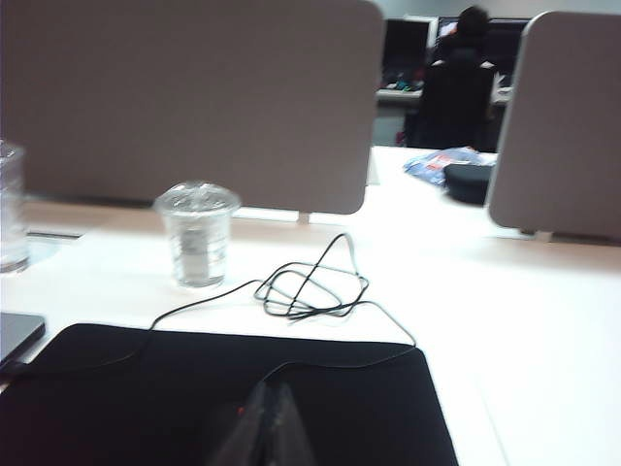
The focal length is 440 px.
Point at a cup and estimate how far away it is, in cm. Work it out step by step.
Location: (195, 209)
Endpoints: (179, 282), (202, 181)
Size in pixels = √((202 - 179)² + (282 - 181)²) = 104 px
Real size ≈ 12.7 cm
Depth = focal length · real size / size in pixels = 440 · 12.7 / 104 = 53.7 cm
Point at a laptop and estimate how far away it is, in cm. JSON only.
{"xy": [20, 329], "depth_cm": 41.2}
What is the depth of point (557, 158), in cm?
68.0
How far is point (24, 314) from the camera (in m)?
0.43
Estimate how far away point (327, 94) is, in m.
0.66
